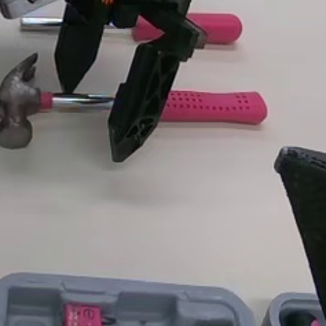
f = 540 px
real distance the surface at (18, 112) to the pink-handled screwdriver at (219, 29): 17.9 centimetres
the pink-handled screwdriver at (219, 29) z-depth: 41.9 centimetres
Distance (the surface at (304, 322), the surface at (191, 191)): 9.3 centimetres
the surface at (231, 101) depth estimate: 36.6 centimetres
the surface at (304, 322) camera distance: 26.6 centimetres
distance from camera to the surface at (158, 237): 29.7 centimetres
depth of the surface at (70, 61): 31.6 centimetres
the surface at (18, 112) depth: 31.8 centimetres
